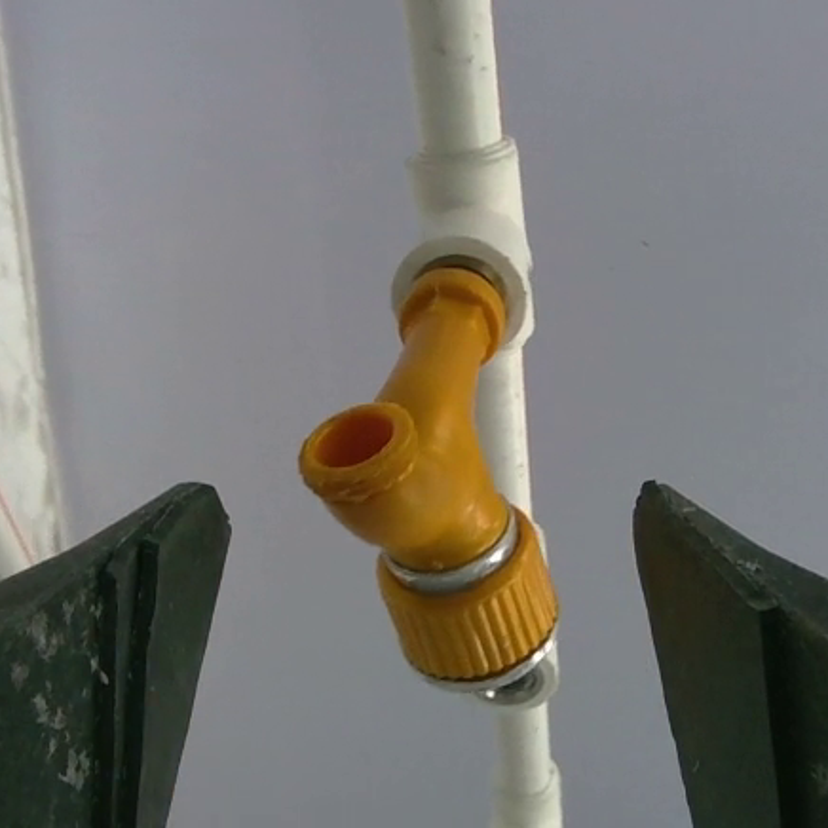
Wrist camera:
the orange-yellow faucet at [390, 462] depth value - 13.2 cm
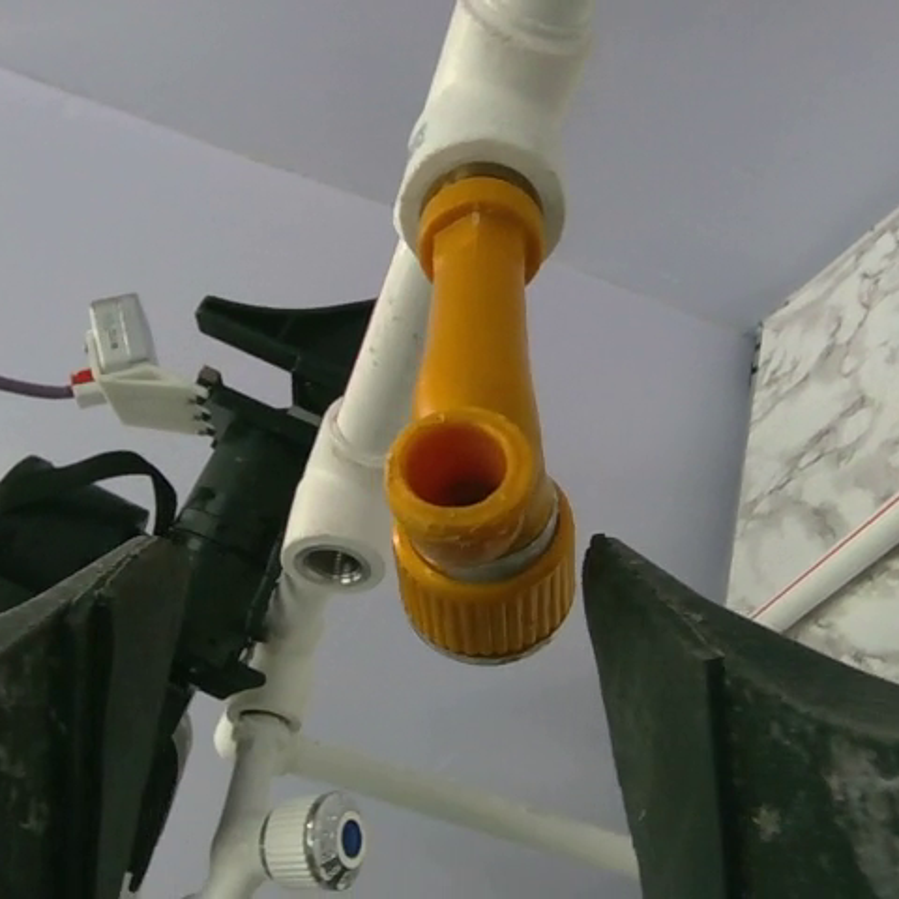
the orange faucet at [484, 529] depth value - 12.0 cm
